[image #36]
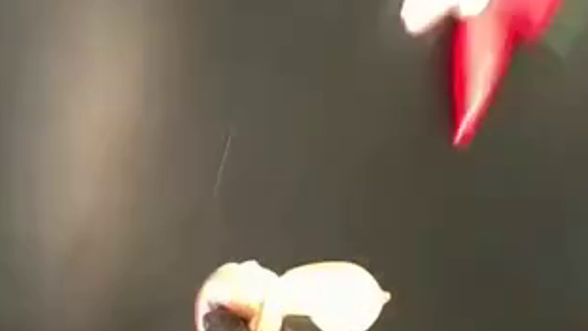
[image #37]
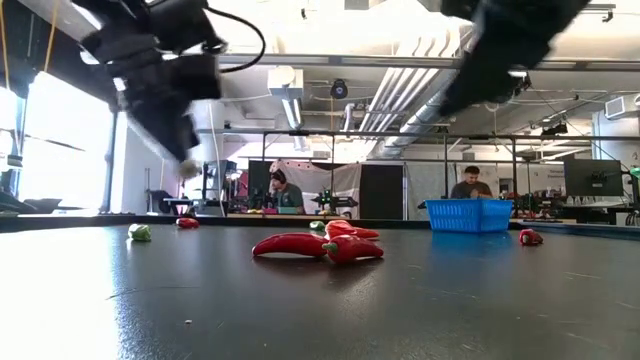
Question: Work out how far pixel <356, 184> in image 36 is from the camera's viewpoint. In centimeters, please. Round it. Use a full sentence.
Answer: From the lens, pixel <356, 184> in image 36 is about 21 centimeters away.

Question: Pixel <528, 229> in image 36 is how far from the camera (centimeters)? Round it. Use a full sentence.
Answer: Measured from the camera, pixel <528, 229> in image 36 is 24 centimeters away.

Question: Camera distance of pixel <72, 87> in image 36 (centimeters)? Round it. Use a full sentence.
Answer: The estimated depth of pixel <72, 87> in image 36 from the camera is 18 centimeters.

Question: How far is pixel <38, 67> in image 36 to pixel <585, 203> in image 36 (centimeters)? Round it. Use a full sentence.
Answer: Measured point to point, pixel <38, 67> in image 36 and pixel <585, 203> in image 36 are 21 centimeters apart.

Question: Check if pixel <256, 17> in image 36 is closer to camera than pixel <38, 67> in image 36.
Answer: no

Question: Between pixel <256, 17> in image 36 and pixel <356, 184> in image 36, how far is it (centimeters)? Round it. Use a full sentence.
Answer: The estimated distance from pixel <256, 17> in image 36 to pixel <356, 184> in image 36 is 7 centimeters.

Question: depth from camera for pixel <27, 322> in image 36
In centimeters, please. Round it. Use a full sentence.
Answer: The photo places pixel <27, 322> in image 36 at a depth of 15 centimeters.

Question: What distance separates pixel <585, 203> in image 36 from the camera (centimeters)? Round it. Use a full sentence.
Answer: The estimated depth of pixel <585, 203> in image 36 from the camera is 26 centimeters.

